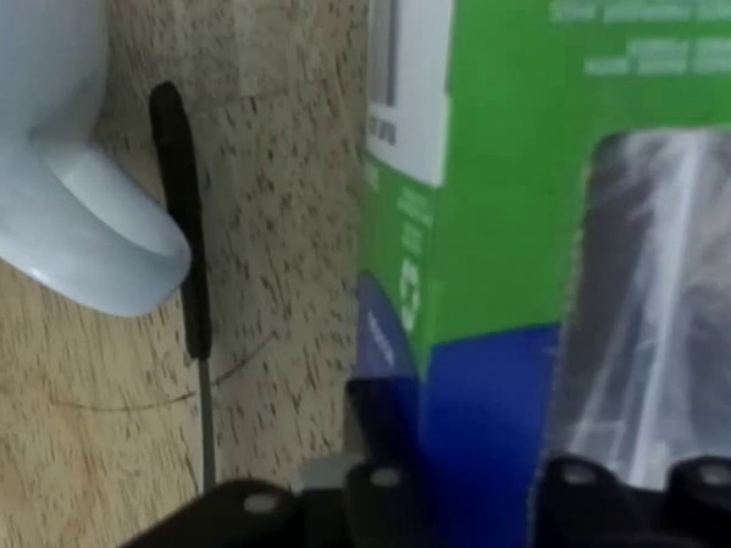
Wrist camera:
- Can you tell how far the point at column 249, row 435 is from the camera?
- Roughly 24.4 cm.
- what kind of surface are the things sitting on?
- they're on a light wooden surface with dark flecks in the grain.
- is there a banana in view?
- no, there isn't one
- Compute the depth of the box located at column 489, row 431 in camera coordinates.
- Maybe 12.7 cm.
- please estimate depth for the point at column 120, row 294
- The camera is 16.9 cm from the point at column 120, row 294.
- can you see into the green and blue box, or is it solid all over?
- it has a cut-out window showing clear, shiny plastic inside.
